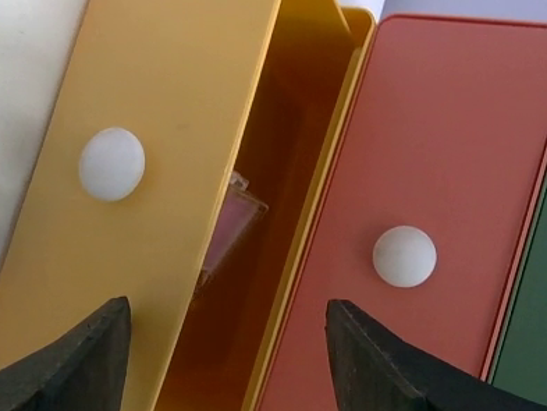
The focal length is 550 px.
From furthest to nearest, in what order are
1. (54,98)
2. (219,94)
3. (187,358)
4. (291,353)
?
(187,358) → (291,353) → (54,98) → (219,94)

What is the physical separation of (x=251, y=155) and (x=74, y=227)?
0.409 ft

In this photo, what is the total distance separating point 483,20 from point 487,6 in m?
0.363

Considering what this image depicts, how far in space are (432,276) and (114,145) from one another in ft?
0.384

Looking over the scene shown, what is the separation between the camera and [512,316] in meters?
0.185

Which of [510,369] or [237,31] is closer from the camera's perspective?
[237,31]

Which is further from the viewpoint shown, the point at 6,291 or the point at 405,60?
the point at 405,60

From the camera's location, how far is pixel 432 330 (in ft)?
0.630

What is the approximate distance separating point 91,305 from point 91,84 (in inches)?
2.72

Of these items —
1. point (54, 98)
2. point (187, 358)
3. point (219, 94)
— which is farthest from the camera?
point (187, 358)

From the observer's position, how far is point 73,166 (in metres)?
0.165

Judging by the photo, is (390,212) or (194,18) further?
(390,212)

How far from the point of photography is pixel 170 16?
161 mm

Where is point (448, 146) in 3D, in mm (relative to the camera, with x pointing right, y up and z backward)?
(63, 21, -204)

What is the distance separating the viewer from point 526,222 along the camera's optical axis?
18.9 cm

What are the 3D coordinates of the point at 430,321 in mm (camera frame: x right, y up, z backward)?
(54, -40, -193)

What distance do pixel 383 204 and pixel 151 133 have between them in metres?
0.094

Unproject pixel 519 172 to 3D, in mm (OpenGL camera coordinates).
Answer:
(84, 11, -194)

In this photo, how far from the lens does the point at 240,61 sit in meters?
0.148

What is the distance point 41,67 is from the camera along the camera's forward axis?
6.63 inches

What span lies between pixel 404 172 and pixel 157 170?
0.320ft

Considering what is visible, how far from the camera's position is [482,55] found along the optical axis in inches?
8.17

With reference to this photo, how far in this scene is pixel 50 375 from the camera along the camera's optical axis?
0.088m
